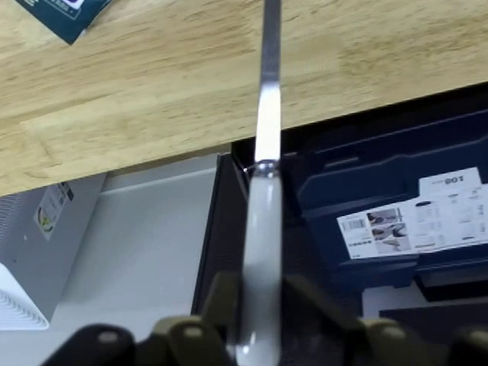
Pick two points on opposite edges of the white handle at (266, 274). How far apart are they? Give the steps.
Physical span ≈ 1.2 cm
Endpoints: (242, 274), (281, 274)
Span in the image = 281 − 242 = 39 px
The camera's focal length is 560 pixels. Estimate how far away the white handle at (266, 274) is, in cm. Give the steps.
Distance from the camera = focal length × physical span / span in the image = 560 × 1.2 / 39 = 17.2 cm
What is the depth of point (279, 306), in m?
0.162
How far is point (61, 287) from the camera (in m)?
1.216
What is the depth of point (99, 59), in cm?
41.4
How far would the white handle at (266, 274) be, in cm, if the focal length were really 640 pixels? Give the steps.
Distance from the camera = focal length × physical span / span in the image = 640 × 1.2 / 39 = 19.7 cm
